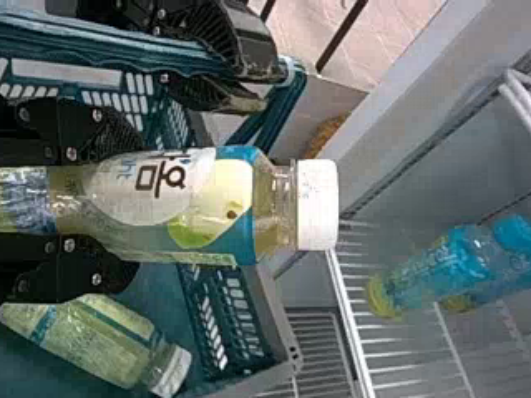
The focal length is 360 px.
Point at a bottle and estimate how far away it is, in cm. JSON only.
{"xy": [196, 206], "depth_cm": 14.2}
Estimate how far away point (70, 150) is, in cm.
13.9
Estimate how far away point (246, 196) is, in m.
0.139
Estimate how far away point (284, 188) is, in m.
0.150
